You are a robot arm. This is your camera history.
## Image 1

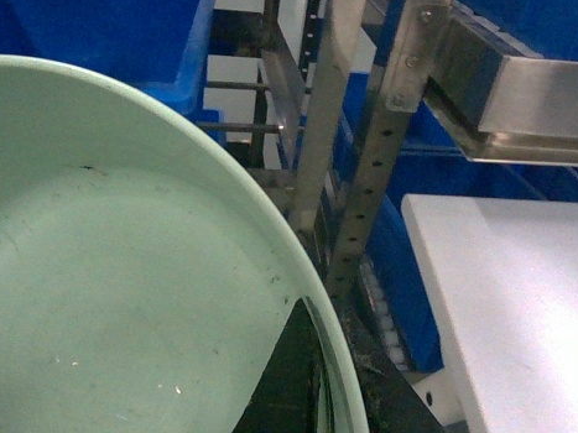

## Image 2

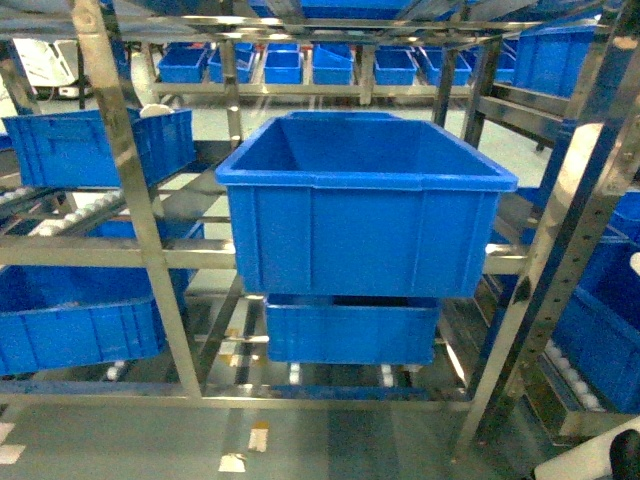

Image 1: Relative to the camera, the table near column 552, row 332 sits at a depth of 44.5cm.
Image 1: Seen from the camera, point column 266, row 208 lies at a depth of 7.5cm.
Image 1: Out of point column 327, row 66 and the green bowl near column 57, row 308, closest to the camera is the green bowl near column 57, row 308.
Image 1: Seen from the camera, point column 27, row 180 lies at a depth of 10.8cm.
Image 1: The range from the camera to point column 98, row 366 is 11.6cm.
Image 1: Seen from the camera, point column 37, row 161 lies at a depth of 10.3cm.
